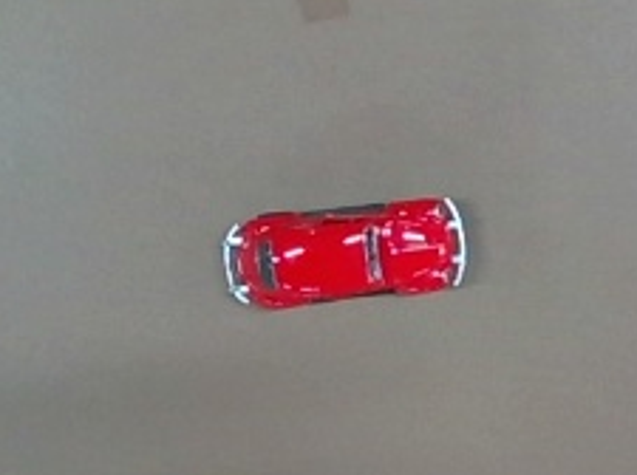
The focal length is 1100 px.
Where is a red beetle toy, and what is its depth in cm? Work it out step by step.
Pixel: (341, 255)
Opposite edges: (224, 266), (466, 243)
Apparent span = sqrt((466 - 224)^2 + (266 - 243)^2) = 243 px
Real span ≈ 12.0 cm
Distance from the camera = focal length * real span / apparent span = 1100 * 12.0 / 243 = 54.3 cm
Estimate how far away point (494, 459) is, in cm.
56.0
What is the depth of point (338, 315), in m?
0.552
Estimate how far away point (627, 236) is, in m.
0.539
